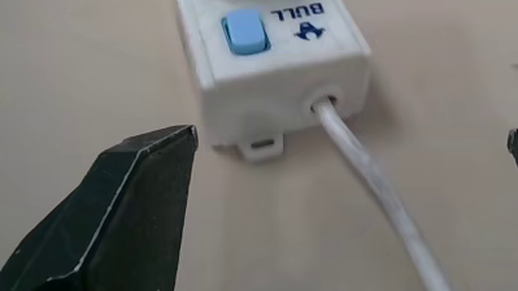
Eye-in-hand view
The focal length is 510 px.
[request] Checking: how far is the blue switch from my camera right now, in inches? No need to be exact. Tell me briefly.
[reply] Approximately 7 inches.
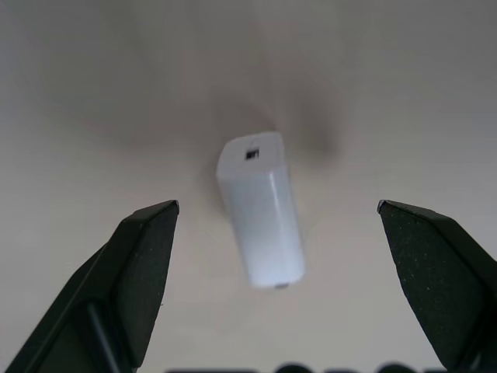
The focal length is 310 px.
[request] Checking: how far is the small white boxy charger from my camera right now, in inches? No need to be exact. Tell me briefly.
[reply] Approximately 4 inches.
